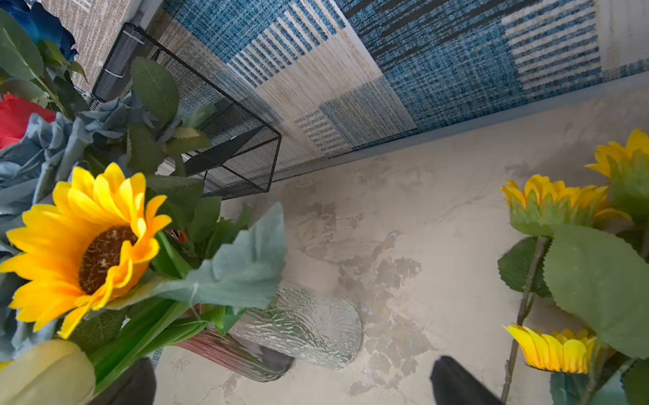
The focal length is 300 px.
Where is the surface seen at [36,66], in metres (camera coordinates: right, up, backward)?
(-0.256, 0.113, -0.239)

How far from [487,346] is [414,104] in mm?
318

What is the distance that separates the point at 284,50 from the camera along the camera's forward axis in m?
0.442

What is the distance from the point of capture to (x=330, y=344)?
1.147 ft

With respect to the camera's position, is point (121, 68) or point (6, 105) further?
point (121, 68)

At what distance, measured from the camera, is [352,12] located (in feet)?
1.224

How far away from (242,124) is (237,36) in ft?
0.526

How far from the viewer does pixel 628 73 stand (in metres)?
0.362

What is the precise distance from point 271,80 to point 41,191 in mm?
385

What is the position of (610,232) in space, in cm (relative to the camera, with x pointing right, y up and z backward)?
(24.3, -2.4, -28.2)

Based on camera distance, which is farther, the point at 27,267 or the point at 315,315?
the point at 315,315

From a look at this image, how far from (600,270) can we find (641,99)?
7.95 inches

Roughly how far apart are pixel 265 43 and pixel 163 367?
27.68 inches

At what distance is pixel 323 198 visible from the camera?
56.8cm

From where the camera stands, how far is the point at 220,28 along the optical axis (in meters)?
0.428

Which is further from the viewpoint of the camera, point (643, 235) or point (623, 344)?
point (643, 235)

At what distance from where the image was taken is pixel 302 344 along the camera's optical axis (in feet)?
1.079

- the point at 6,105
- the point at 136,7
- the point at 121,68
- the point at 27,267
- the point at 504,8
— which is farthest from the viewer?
the point at 121,68

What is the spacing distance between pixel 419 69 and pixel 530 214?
0.228m

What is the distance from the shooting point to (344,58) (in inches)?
17.00

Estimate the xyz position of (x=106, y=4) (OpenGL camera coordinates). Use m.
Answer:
(-0.332, 0.282, -0.424)

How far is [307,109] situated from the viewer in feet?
1.757

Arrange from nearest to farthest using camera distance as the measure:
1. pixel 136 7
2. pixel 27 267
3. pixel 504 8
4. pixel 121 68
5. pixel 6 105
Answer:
pixel 27 267
pixel 6 105
pixel 504 8
pixel 136 7
pixel 121 68
